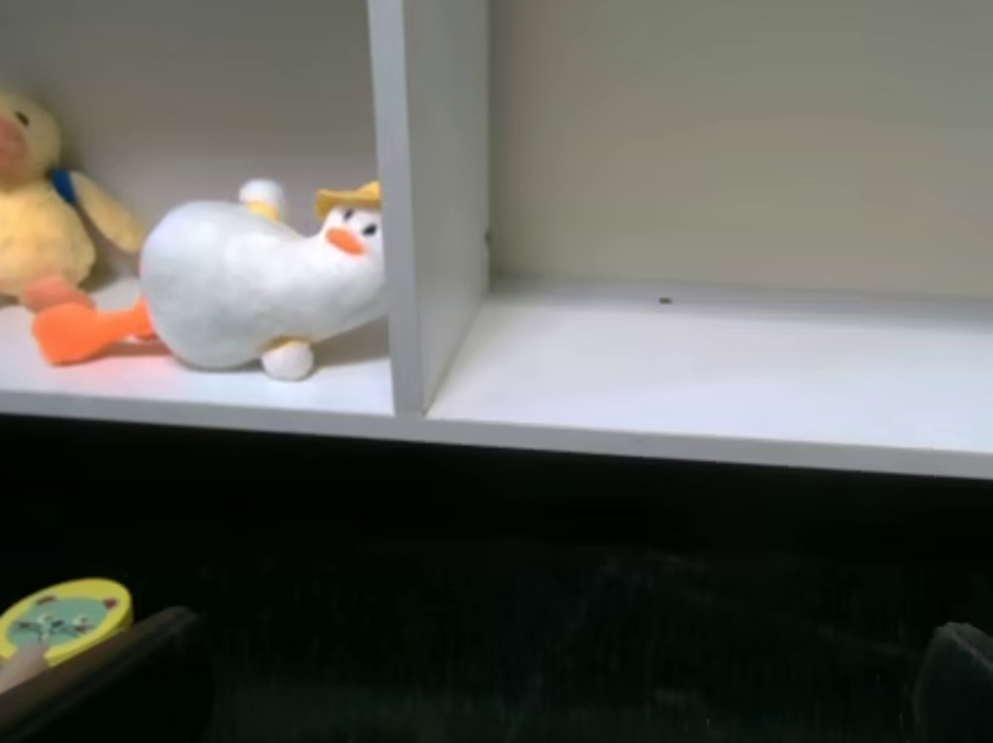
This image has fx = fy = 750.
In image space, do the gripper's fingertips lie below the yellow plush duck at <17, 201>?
Yes.
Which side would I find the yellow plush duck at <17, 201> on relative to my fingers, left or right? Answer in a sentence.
To center on the yellow plush duck at <17, 201>, the arm must translate left.
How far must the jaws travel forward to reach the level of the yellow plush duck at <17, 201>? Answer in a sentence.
The approach depth from the fingertips to the yellow plush duck at <17, 201> is about 30.7 cm.
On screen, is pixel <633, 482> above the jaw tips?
Yes.
